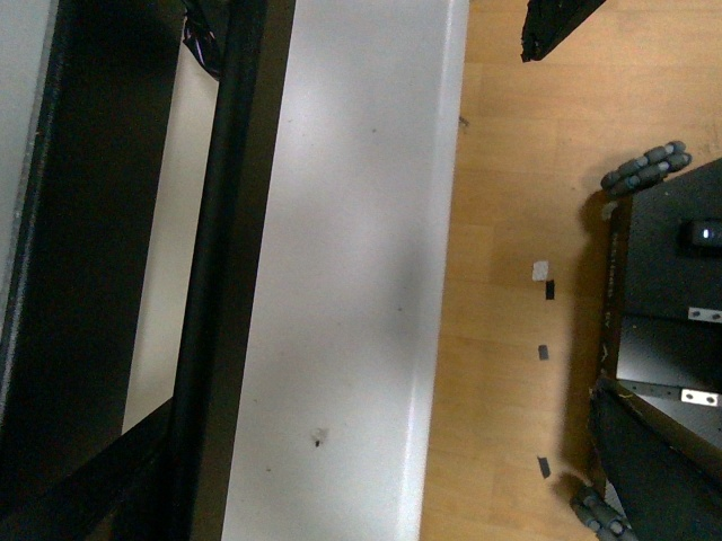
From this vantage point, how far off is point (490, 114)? Somewhere near 0.987 m.
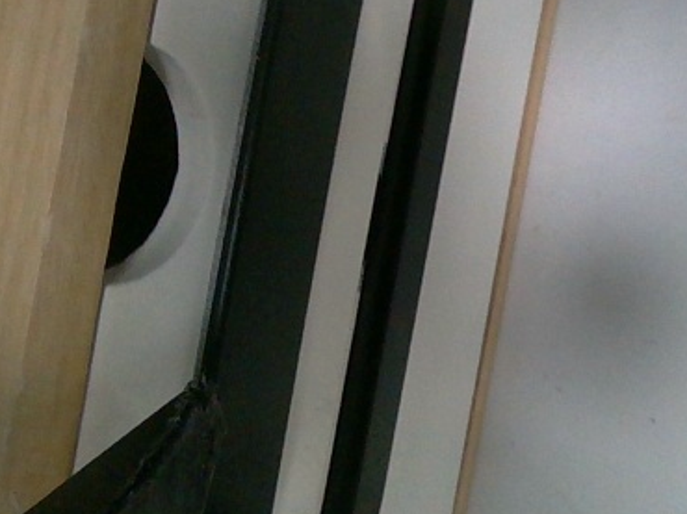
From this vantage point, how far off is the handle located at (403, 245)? Somewhere near 0.146 m.
